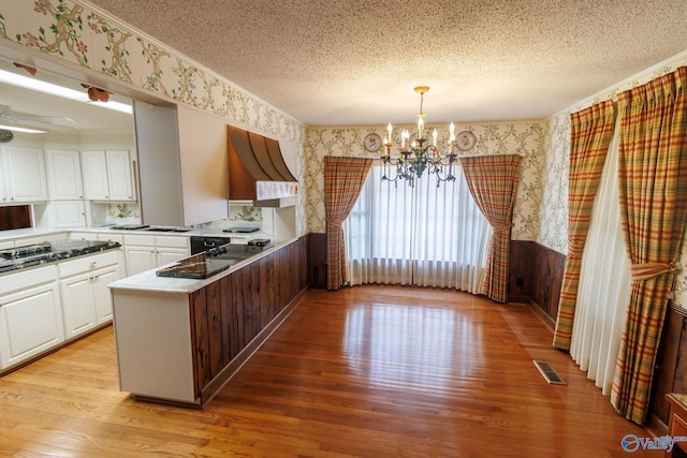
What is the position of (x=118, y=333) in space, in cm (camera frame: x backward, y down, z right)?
(-236, 79, -171)

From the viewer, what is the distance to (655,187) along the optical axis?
6.90 ft

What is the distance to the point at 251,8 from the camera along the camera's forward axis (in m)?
1.61

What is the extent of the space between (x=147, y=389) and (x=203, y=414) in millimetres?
504

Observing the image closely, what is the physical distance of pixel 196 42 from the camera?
2.03 metres

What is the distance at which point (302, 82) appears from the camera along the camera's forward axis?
2.74 metres

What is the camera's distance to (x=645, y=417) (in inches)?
84.9

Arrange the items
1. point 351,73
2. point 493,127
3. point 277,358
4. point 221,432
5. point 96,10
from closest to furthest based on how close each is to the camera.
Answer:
point 96,10 → point 221,432 → point 351,73 → point 277,358 → point 493,127

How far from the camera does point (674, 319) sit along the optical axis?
204cm

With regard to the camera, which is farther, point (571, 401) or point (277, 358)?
point (277, 358)

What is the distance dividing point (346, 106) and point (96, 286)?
353 cm

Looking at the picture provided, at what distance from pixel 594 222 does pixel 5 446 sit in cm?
474

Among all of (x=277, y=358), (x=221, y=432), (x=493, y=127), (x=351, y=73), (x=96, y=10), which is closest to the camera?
(x=96, y=10)

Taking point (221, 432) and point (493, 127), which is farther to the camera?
point (493, 127)

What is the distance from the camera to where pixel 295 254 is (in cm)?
448

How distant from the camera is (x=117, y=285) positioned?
7.52 feet

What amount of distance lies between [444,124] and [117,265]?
4767 mm

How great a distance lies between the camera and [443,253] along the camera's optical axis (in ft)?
16.2

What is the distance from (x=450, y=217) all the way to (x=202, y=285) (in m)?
3.74

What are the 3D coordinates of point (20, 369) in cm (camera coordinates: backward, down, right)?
(-280, 127, -291)

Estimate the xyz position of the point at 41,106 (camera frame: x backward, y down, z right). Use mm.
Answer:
(-3293, -1300, -3211)

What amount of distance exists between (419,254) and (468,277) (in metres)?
0.82

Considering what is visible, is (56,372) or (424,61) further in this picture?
(56,372)
